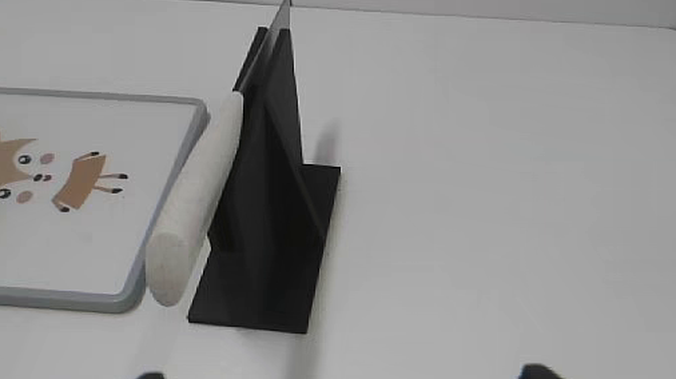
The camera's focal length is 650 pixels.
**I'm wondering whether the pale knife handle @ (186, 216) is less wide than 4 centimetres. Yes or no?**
yes

